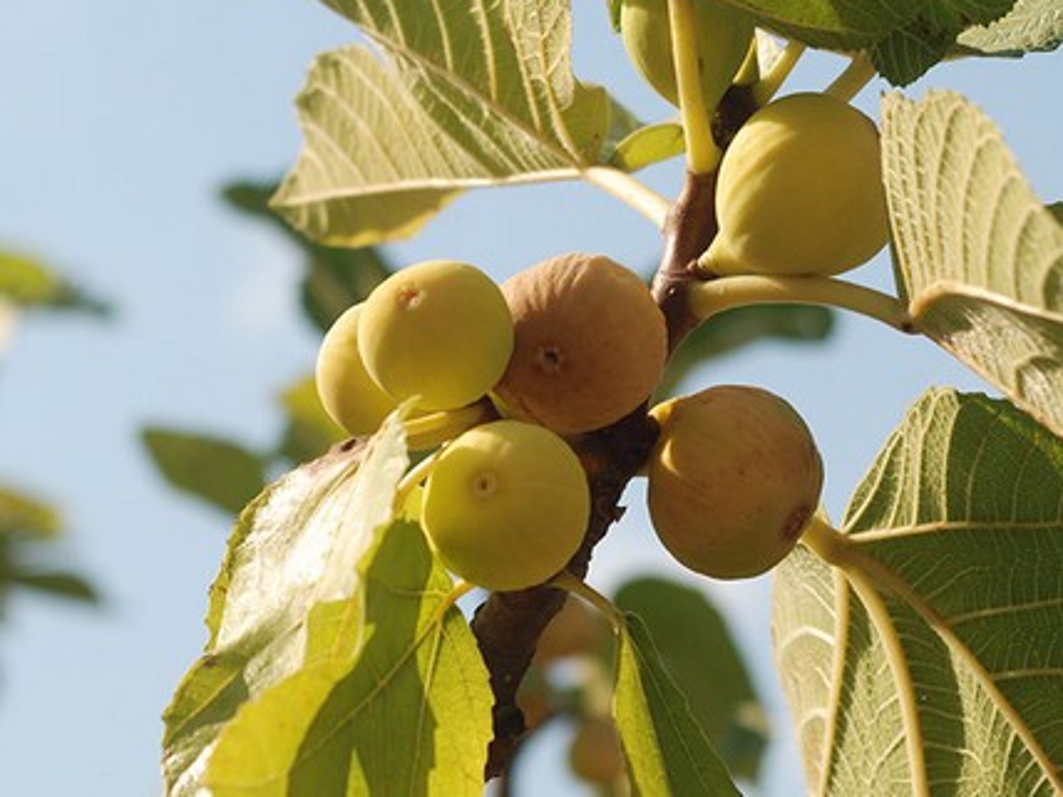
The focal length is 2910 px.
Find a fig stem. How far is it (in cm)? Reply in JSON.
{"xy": [798, 294], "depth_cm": 65.4}
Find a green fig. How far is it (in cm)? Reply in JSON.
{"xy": [507, 505], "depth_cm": 61.3}
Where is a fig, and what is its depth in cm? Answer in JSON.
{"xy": [731, 480], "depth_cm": 64.0}
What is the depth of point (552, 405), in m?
0.643
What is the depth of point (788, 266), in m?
0.650
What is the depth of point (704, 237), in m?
0.683
